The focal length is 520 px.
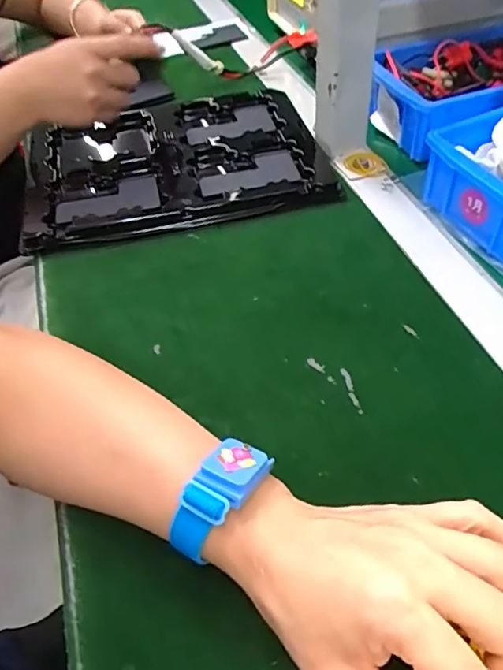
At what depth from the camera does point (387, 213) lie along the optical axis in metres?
0.49

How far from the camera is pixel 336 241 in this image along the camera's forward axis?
0.44 meters

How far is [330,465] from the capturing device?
12.54 inches

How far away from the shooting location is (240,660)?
254 mm

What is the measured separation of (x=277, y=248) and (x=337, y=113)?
15.0 cm

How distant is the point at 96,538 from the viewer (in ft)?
0.96

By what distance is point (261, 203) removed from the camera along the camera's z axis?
0.48 metres

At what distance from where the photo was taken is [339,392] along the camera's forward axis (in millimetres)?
352

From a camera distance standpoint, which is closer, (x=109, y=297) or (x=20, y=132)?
(x=109, y=297)

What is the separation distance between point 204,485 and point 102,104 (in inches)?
16.97

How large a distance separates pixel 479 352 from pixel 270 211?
0.22 meters

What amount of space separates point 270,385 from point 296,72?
0.48m

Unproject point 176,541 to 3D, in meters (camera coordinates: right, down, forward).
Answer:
(-0.037, 0.103, 0.258)

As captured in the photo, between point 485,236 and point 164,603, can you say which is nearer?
point 164,603

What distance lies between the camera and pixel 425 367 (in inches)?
14.20

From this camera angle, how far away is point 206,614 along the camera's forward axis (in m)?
0.27

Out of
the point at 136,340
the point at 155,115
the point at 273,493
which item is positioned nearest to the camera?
the point at 273,493

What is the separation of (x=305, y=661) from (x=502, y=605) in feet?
0.27

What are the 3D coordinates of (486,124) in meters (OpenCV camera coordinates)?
(0.198, -0.177, 0.436)

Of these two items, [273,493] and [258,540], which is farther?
[273,493]

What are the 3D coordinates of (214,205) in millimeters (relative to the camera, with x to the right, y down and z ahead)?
(-33, -118, 472)

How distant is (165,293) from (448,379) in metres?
0.22

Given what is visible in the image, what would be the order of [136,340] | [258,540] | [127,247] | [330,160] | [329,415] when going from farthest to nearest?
[330,160], [127,247], [136,340], [329,415], [258,540]
